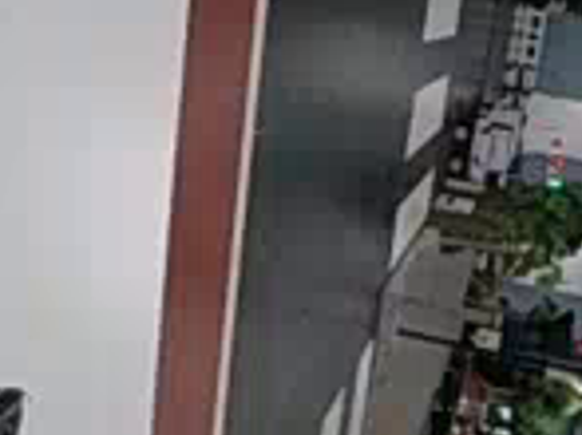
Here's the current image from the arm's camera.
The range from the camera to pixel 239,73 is 9.7 ft.
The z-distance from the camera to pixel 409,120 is 21.1 ft.
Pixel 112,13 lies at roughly 1.5 ft from the camera.
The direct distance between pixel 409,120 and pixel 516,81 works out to 24.4 ft.
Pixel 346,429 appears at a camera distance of 19.9 ft.
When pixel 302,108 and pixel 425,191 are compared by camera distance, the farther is pixel 425,191.
